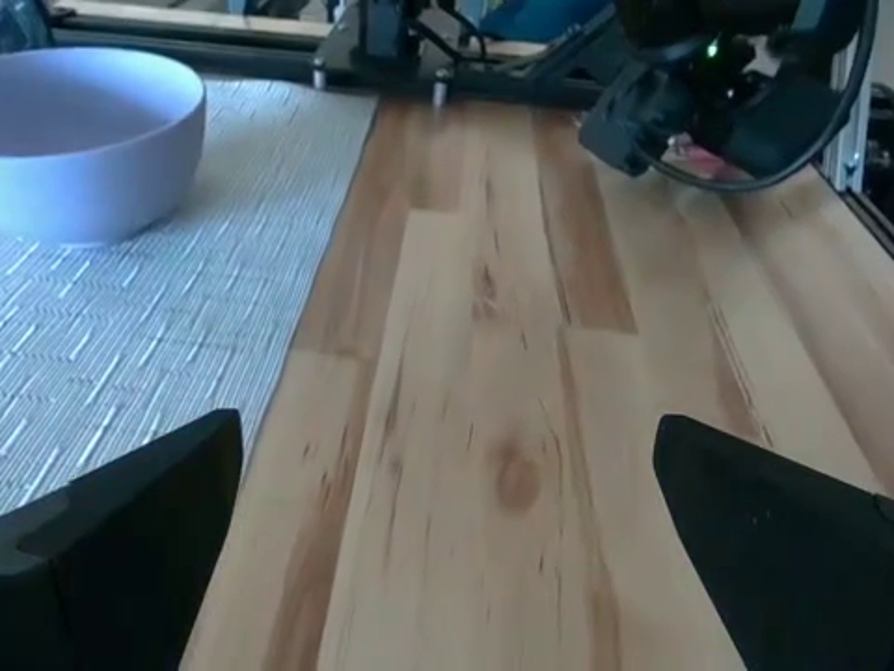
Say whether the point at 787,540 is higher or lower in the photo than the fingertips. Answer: lower
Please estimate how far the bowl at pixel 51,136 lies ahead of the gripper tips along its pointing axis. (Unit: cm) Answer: approximately 30.2 centimetres
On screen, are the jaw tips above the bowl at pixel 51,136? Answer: no
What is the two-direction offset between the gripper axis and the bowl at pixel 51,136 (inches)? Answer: 9.3 inches to the left, then 1.9 inches up
